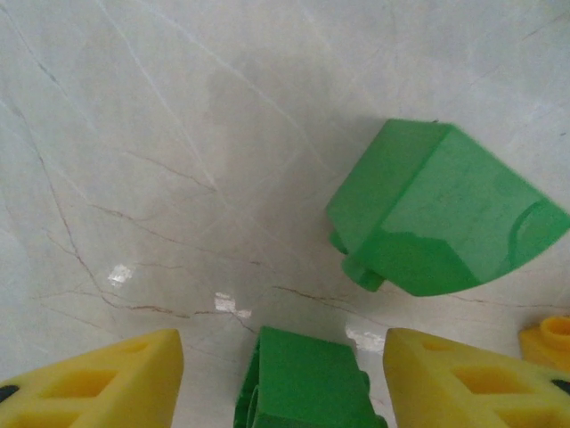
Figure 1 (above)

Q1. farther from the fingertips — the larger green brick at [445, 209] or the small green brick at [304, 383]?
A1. larger green brick

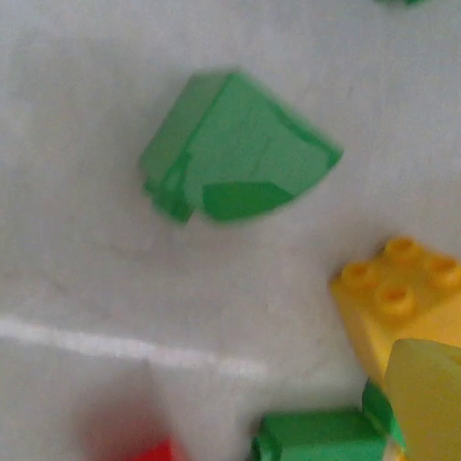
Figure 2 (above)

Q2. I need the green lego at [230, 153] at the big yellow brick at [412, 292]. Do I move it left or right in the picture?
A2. right

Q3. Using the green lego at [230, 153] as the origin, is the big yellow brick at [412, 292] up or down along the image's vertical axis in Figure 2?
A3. down

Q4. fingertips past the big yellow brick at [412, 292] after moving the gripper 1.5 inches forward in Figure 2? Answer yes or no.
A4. Yes.

